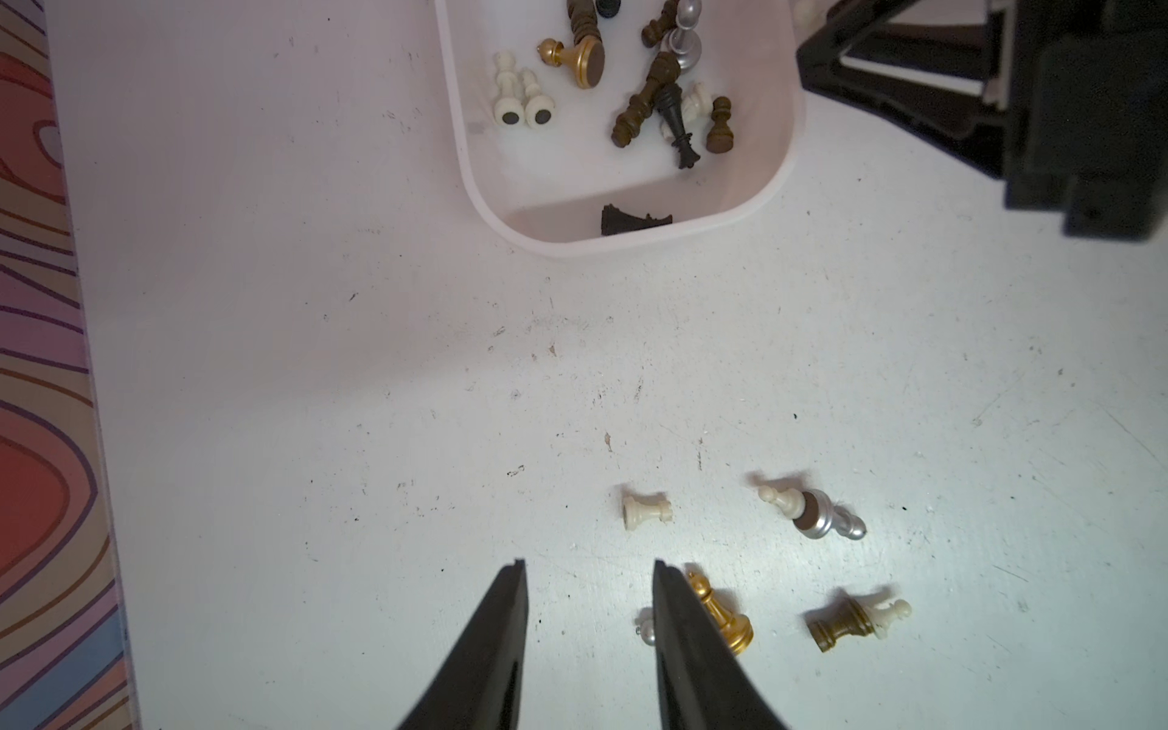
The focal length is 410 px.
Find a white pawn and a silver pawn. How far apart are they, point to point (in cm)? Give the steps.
White pawn: pixel (537, 110), depth ≈ 25.3 cm
Silver pawn: pixel (683, 44), depth ≈ 24.3 cm
Offset across the image ≈ 9.3 cm
Depth offset = 25.3 - 24.3 = 1.0 cm
Total distance = sqrt(offset across the image^2 + depth offset^2) = sqrt(9.3^2 + 1.0^2) = 9.4 cm
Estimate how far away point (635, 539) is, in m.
0.247
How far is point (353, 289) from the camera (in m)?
0.263
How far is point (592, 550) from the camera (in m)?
0.247
